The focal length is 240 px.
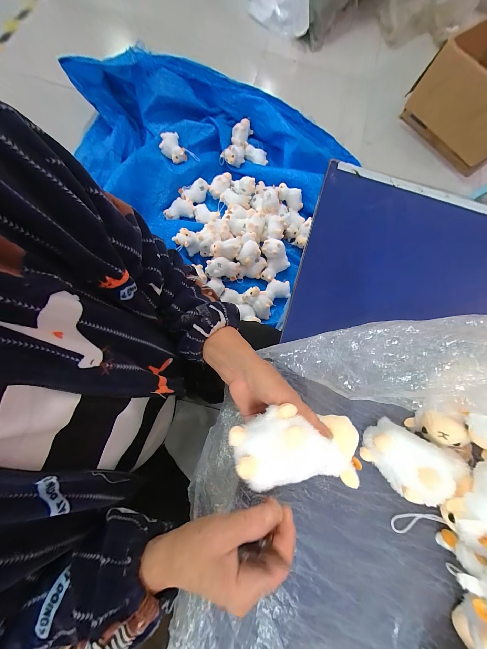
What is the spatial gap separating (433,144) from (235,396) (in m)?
1.504

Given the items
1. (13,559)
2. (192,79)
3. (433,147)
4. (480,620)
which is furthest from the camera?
(433,147)

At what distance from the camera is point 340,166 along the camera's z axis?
43.2 cm

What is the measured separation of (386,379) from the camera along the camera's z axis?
0.248 meters

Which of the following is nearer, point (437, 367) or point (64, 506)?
point (64, 506)

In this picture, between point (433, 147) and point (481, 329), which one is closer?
point (481, 329)

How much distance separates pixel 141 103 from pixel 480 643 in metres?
1.442

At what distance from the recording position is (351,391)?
270 millimetres

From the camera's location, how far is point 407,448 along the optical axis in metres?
0.267

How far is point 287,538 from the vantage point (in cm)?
19.6

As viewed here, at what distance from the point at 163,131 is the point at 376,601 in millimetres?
1298

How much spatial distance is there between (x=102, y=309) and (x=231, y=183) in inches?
35.43

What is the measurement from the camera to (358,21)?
127.9 centimetres

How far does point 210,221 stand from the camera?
0.870 metres

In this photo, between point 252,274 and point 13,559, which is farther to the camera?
point 252,274

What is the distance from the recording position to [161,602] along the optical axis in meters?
0.212

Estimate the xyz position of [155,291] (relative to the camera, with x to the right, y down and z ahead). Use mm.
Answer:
(-105, -39, 290)

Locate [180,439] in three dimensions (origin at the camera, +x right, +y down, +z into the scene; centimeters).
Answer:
(-19.7, 36.3, 76.3)

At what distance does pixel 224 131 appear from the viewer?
971 millimetres

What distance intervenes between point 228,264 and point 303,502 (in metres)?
0.699

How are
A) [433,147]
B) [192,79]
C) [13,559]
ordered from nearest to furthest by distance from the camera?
[13,559], [192,79], [433,147]

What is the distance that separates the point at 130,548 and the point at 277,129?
3.992 ft

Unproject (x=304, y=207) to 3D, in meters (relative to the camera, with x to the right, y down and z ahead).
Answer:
(0.248, -0.474, 0.984)
